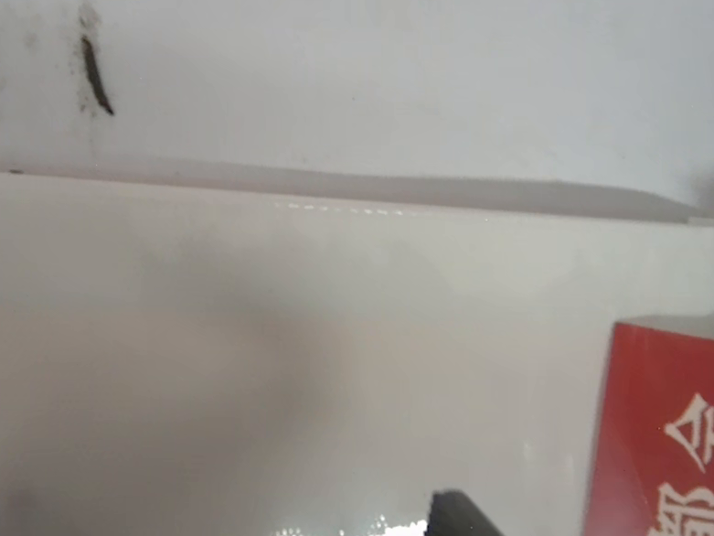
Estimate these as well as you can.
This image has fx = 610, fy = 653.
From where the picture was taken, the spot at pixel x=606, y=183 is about 15.3 cm away.
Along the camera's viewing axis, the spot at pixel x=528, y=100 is 14.3 cm out.
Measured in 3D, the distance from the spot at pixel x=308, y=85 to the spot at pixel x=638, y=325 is 8.9 cm.
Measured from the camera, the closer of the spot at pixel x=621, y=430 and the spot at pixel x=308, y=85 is the spot at pixel x=308, y=85.
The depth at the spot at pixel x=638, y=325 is 15.4 cm.
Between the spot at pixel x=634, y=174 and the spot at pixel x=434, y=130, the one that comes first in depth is the spot at pixel x=434, y=130.
